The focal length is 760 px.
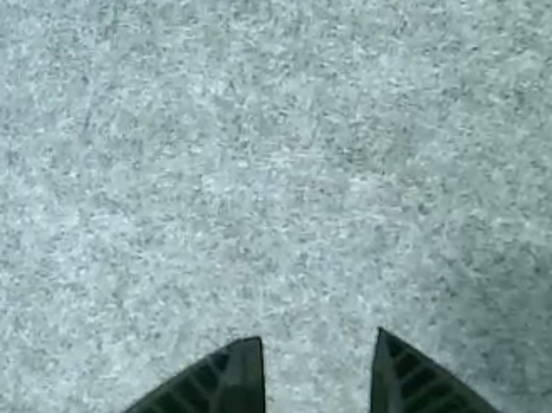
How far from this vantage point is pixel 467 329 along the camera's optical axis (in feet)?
0.569

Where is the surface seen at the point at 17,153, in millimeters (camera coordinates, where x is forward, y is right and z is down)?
(219, -73, -15)

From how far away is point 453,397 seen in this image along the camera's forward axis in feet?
0.368

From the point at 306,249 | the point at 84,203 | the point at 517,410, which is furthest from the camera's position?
the point at 84,203

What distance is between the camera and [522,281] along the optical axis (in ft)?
0.562

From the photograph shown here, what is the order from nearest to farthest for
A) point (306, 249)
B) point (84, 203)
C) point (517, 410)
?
point (517, 410) < point (306, 249) < point (84, 203)

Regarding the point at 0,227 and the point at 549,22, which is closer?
the point at 549,22

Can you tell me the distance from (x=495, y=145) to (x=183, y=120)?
0.082 metres

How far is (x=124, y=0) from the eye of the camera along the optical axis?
216 mm

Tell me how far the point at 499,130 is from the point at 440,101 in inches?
0.62

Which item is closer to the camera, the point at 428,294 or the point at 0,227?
the point at 428,294

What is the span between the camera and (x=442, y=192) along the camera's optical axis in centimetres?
18.0

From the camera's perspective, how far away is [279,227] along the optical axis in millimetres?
192

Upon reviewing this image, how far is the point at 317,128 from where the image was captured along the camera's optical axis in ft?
0.631

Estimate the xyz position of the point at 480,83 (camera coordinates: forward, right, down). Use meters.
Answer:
(0.181, 0.049, -0.030)

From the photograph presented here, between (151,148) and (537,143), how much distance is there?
10.0cm

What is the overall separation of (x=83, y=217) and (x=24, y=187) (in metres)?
0.021

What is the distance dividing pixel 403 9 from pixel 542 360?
9.1 centimetres

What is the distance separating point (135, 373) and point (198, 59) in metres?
0.085

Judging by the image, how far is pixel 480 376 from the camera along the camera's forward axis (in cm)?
17.1

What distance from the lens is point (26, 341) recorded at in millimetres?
210

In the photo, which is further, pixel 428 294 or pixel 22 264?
pixel 22 264

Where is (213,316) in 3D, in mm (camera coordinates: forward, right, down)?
(194, -16, 28)
